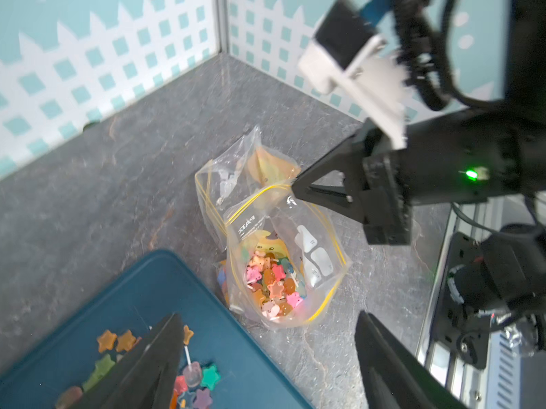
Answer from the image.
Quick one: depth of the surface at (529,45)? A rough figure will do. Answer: approx. 9 centimeters
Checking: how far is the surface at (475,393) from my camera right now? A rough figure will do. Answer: approx. 31 centimeters
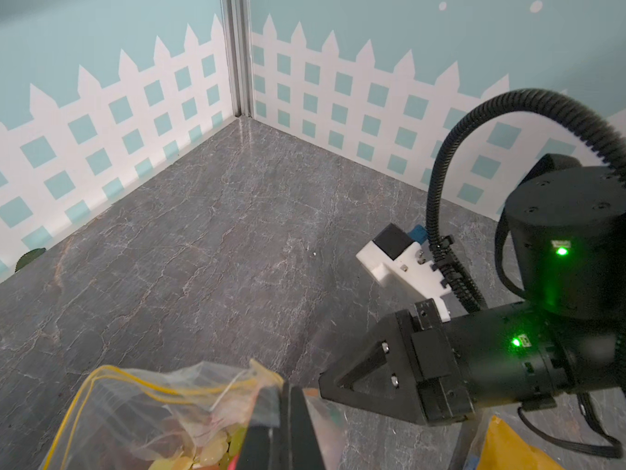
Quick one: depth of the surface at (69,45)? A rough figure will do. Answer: approx. 34 centimeters
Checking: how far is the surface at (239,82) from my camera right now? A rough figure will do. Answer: approx. 59 centimeters
